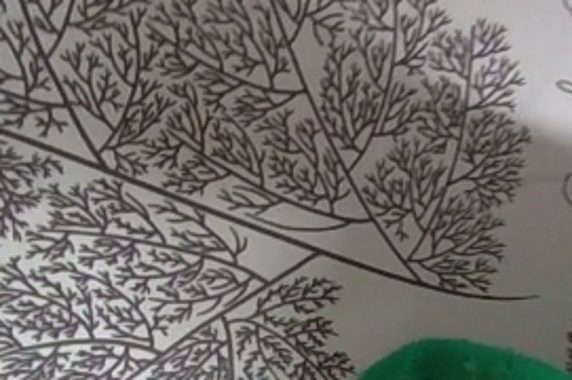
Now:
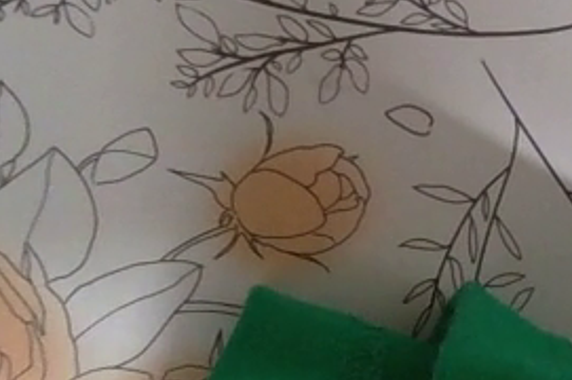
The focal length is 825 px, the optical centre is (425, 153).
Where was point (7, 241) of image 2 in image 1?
out of view
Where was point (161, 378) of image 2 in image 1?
out of view
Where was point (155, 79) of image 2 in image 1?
out of view
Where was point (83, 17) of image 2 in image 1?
out of view
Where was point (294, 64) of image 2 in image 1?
out of view
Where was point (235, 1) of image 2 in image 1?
out of view
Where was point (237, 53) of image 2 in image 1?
out of view
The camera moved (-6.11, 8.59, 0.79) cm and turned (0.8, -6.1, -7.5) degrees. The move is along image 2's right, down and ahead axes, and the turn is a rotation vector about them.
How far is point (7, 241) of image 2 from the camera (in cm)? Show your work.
Same point in image 1: out of view, so can't triangulate
Depth ~ 11.1 cm
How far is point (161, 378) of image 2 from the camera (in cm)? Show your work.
Same point in image 1: out of view, so can't triangulate
Depth ~ 11.7 cm
